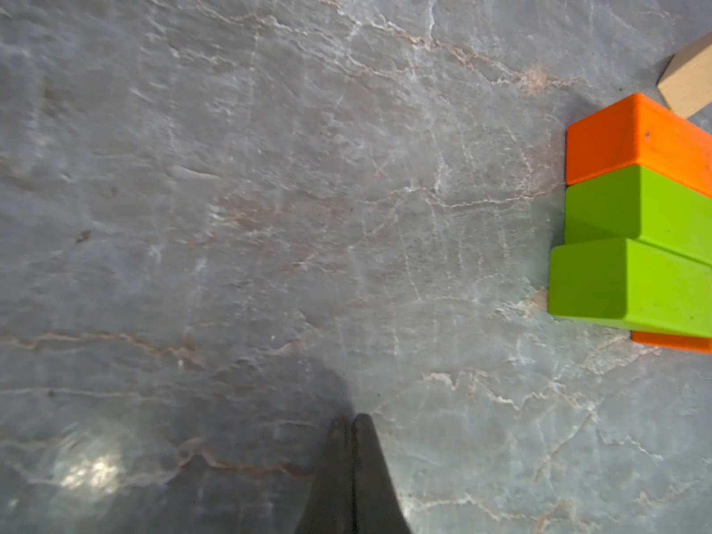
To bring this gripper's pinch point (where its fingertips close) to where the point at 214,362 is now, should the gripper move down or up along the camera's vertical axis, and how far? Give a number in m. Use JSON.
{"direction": "up", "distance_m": 0.023}

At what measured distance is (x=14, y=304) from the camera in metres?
0.07

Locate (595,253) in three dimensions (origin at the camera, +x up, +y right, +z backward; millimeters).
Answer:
(5, 96, -126)

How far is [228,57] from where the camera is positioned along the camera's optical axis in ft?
0.31

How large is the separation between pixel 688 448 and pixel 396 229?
0.675 ft

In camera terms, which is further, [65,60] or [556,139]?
[556,139]

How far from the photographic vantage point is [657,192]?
0.13m

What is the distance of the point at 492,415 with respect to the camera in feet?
0.41

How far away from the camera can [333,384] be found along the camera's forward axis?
100 millimetres

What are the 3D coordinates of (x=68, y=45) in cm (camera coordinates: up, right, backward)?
(5.8, -8.1, -7.9)

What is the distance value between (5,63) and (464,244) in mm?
152

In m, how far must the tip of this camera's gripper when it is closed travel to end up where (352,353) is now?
0.02

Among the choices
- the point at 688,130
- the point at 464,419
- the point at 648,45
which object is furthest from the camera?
the point at 648,45

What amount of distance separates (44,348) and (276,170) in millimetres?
77

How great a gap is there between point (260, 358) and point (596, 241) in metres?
0.14

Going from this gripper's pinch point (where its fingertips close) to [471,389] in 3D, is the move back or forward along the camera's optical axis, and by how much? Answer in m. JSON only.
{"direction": "forward", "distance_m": 0.025}

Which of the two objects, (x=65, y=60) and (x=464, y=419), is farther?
(x=464, y=419)

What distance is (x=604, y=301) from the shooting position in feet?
0.40

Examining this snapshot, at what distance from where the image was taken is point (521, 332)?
13.3cm

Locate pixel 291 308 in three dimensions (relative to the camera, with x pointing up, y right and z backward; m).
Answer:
(-0.013, -0.021, -0.097)

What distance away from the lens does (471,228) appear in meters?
0.13

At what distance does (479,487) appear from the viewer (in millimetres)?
119

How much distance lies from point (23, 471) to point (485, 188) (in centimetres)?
16.9

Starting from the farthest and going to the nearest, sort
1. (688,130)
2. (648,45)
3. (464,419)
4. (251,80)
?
1. (648,45)
2. (688,130)
3. (464,419)
4. (251,80)

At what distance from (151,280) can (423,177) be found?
100 mm

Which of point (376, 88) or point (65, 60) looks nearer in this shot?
point (65, 60)

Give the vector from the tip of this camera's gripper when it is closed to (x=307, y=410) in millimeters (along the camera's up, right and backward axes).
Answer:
(6, -11, -1)
